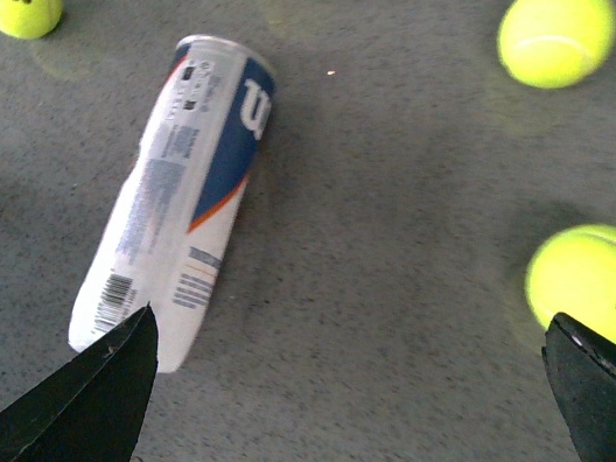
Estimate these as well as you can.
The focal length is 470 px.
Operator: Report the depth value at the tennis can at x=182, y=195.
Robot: around 0.277m
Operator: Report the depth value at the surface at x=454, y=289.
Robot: around 0.294m
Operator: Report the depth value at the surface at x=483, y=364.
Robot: around 0.277m
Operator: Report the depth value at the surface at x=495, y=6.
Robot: around 0.357m
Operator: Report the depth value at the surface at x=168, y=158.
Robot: around 0.282m
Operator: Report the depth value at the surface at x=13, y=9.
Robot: around 0.393m
